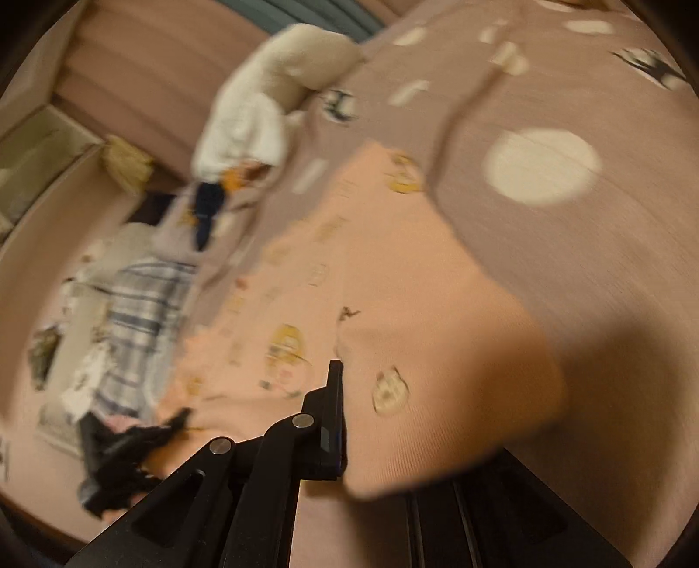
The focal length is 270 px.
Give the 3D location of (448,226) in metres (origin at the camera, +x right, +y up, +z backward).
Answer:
(0.051, 0.038, -0.128)

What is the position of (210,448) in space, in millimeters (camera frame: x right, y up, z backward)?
(-42, -45, -66)

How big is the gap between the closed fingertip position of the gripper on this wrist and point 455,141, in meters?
0.168

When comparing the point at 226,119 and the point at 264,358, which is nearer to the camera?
the point at 264,358

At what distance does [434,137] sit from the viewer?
173 millimetres

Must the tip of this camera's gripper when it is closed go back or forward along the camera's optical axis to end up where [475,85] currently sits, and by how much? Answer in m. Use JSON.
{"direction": "forward", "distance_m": 0.028}

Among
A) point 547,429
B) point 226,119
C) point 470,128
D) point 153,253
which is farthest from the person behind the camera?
point 153,253

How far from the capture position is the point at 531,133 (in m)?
0.110

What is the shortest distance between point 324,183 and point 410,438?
0.309 m

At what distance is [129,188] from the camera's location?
1.153 metres

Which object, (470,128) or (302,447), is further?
(470,128)

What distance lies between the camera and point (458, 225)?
125 millimetres

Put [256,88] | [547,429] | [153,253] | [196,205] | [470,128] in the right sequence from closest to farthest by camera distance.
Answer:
[547,429], [470,128], [256,88], [196,205], [153,253]

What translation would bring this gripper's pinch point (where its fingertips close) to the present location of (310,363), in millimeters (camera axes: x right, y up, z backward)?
(-21, 4, -8)

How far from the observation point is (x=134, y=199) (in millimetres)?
1189

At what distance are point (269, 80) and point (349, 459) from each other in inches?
23.79

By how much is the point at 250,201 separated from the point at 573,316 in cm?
56.6

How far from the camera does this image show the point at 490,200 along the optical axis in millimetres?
116

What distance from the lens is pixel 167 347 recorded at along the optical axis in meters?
0.582

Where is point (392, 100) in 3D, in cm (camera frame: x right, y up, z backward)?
(6.3, 28.8, -30.6)

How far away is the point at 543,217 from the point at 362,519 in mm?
146

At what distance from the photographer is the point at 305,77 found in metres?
0.389

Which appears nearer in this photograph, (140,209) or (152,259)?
(152,259)

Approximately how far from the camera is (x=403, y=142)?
222 mm

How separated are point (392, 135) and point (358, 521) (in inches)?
12.48

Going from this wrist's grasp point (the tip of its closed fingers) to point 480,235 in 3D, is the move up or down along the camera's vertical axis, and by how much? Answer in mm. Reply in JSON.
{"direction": "up", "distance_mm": 67}

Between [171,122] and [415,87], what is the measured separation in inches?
57.71
